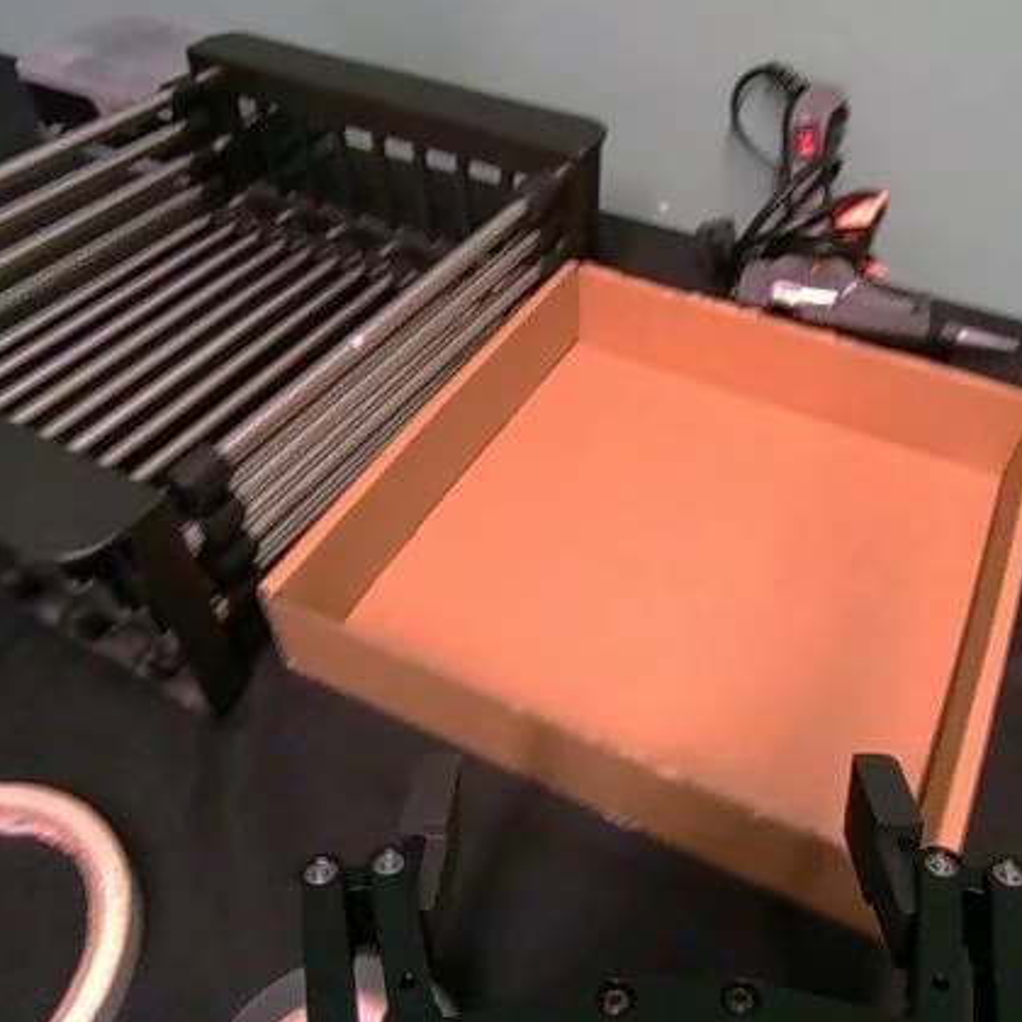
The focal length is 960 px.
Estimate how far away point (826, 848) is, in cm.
23.1
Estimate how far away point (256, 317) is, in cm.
41.5
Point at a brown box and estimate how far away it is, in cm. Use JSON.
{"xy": [692, 553], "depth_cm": 34.3}
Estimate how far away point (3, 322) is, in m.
0.407
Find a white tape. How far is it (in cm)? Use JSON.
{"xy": [47, 816], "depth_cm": 25.7}
